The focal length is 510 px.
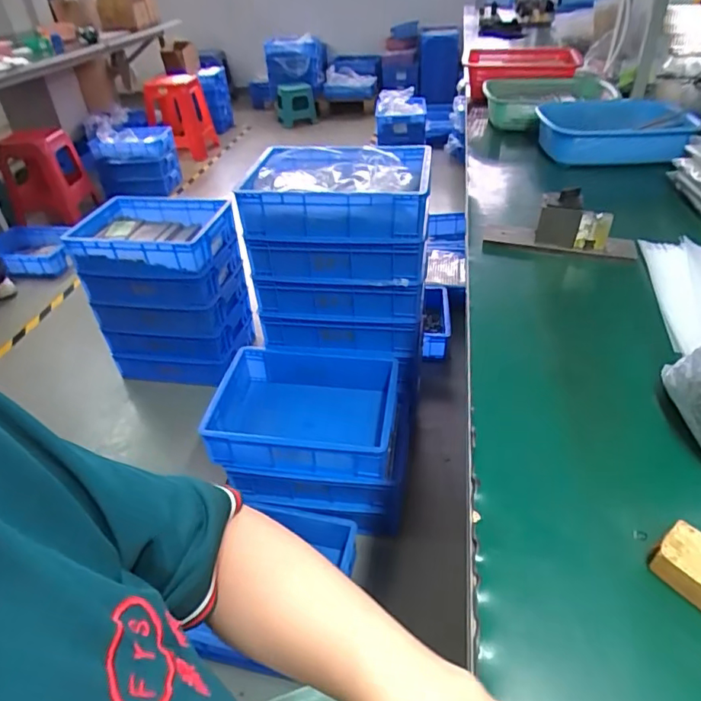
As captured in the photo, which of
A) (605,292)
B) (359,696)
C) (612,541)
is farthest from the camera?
(605,292)

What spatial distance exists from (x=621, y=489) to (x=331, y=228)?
0.798m

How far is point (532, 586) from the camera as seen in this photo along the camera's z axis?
37.6 centimetres

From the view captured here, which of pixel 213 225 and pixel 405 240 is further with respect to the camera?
pixel 213 225

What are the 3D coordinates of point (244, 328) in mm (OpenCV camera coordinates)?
(-356, -76, 1719)

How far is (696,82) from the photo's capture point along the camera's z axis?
1.322 m

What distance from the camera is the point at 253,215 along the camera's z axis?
1.097 meters

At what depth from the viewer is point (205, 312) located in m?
1.492

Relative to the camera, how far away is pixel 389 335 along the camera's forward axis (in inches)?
48.38

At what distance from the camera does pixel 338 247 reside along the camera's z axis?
1.106 metres

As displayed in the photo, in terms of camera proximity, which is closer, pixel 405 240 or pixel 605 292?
pixel 605 292

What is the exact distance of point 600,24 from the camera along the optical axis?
1.393 m

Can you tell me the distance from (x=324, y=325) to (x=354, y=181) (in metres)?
0.341

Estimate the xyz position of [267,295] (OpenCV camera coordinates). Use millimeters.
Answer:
(-200, -132, 1227)

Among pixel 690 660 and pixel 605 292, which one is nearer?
pixel 690 660

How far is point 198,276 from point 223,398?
40.5 cm

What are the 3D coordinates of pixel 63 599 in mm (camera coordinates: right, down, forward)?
(-106, 92, 189)

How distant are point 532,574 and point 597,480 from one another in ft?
0.370

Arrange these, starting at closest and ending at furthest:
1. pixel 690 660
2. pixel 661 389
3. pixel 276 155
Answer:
1. pixel 690 660
2. pixel 661 389
3. pixel 276 155

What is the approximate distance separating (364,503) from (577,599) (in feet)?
2.628

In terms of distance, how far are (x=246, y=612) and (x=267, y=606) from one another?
0.015m

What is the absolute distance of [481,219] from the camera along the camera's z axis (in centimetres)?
81.9

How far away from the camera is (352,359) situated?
1.278 meters
